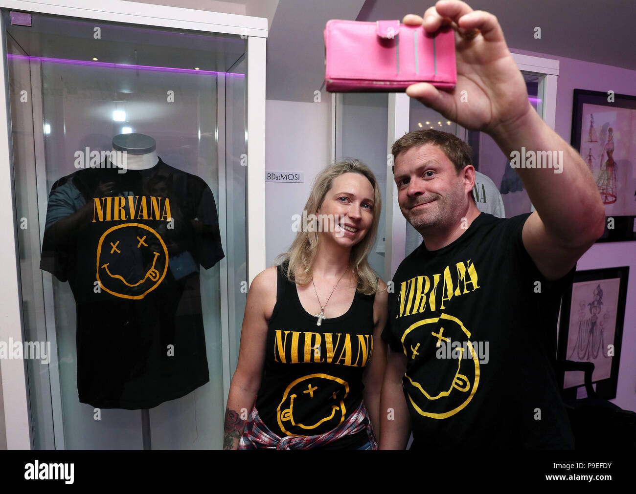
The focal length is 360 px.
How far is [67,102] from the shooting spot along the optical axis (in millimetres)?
1268

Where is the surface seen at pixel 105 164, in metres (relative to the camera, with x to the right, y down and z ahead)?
(-0.75, -0.29, 1.27)

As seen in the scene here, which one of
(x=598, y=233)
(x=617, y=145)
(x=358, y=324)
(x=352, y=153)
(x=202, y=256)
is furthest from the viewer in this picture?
(x=617, y=145)

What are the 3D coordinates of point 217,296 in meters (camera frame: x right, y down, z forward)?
(-0.42, 0.21, 1.49)

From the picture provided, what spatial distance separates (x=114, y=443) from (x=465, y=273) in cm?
151

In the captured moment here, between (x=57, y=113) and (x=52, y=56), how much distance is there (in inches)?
7.3

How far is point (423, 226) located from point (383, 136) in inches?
26.4

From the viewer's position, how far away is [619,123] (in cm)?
221

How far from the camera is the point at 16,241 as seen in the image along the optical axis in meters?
1.19

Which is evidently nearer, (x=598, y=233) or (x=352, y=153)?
(x=598, y=233)

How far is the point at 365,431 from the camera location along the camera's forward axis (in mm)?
1177

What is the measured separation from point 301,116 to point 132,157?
100 centimetres

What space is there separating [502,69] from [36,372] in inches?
64.9

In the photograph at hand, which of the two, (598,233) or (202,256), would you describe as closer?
(598,233)

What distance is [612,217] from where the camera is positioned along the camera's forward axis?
226cm

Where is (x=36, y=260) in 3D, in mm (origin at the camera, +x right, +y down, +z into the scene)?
(-983, 46, 1259)

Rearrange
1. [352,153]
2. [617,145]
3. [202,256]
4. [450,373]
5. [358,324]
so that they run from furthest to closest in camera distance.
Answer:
[617,145] > [352,153] > [202,256] > [358,324] > [450,373]

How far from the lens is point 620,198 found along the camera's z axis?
2.23 meters

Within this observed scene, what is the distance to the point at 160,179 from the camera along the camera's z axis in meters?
1.31

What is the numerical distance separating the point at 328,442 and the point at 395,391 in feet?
0.90

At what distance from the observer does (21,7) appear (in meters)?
1.12

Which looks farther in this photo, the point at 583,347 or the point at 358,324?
the point at 583,347

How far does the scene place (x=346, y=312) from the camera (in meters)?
1.18
